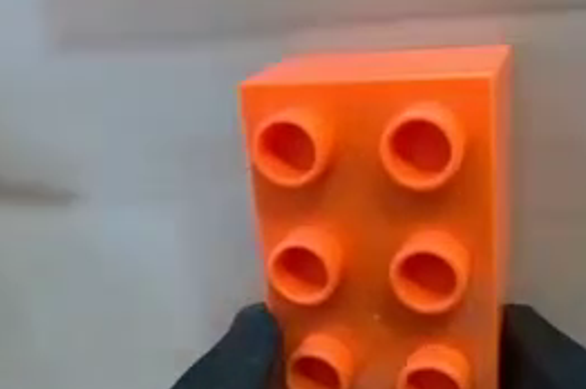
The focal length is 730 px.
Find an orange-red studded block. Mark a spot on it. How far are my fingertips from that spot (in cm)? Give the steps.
Where the fingertips would meet: pixel (389, 347), depth ≈ 11.0 cm
Orange-red studded block: pixel (374, 126), depth ≈ 8.2 cm
Ahead = object depth − fingertip depth = 8.2 − 11.0 = -2.8 cm
Right of the fingertips ≈ -0.4 cm
Down from the fingertips ≈ -3.0 cm
Straight-line distance = √(ahead² + right² + down²) = √((-2.8)² + (-0.4)² + (-3.0)²) = 4.1 cm
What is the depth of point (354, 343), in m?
0.092
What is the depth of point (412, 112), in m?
0.078
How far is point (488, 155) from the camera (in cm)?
8.1
